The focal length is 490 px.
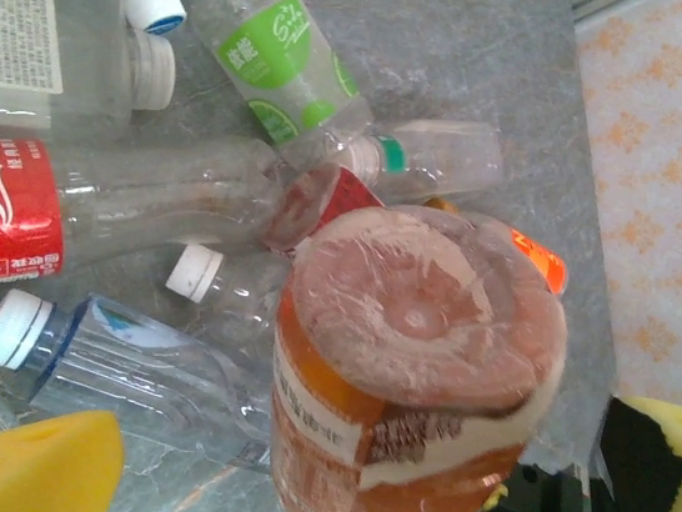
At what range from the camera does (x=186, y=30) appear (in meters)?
0.31

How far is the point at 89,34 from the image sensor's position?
0.23 metres

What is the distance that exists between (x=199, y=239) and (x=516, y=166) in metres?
0.39

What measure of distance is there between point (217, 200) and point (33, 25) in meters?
0.11

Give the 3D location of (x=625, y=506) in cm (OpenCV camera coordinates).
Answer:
(5.0, 4.4, 8.6)

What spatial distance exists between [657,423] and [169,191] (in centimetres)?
23.3

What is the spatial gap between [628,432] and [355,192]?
23.1cm

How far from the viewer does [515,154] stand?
53.8 cm

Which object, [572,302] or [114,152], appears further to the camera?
[572,302]

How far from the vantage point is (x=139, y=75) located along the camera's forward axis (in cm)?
25.0

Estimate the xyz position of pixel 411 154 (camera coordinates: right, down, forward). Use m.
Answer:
(0.052, -0.075, 0.358)

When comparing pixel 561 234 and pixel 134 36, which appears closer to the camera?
pixel 134 36

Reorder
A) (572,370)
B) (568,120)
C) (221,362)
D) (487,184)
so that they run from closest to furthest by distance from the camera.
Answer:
(221,362) < (487,184) < (572,370) < (568,120)

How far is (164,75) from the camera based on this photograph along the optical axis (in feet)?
0.84

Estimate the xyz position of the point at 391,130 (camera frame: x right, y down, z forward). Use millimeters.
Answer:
(38, -95, 366)

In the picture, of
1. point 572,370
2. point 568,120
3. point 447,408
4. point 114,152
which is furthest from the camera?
point 568,120

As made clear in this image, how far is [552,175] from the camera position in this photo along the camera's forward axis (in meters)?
0.58

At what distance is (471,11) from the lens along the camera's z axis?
20.37 inches

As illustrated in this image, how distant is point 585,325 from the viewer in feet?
1.95

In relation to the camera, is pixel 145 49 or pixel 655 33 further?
pixel 655 33

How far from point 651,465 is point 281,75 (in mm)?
271

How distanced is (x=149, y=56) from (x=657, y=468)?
26.7 cm

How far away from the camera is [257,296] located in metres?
0.27
